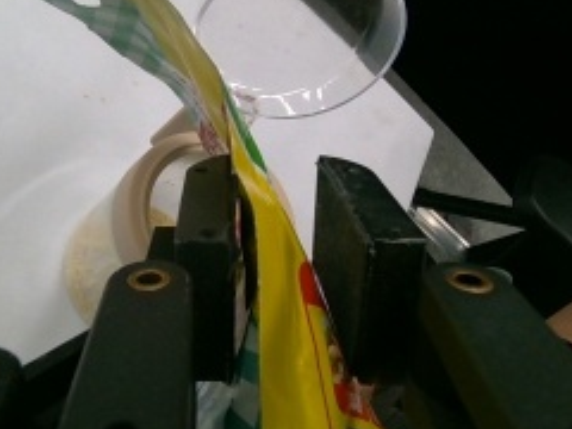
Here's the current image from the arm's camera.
| the bag at (x=280, y=301) z-depth | 8.7 cm |
| point (x=380, y=122) / the bag at (x=280, y=301) distance | 38.6 cm |
| depth reading for point (x=403, y=277) | 8.2 cm |
| point (x=120, y=353) depth (from camera) | 5.9 cm |
| point (x=32, y=425) distance from viewpoint | 6.3 cm |
| distance from camera to point (x=358, y=258) | 8.3 cm |
| closer one (point (x=380, y=122), point (x=454, y=179)) | Point (x=380, y=122) |
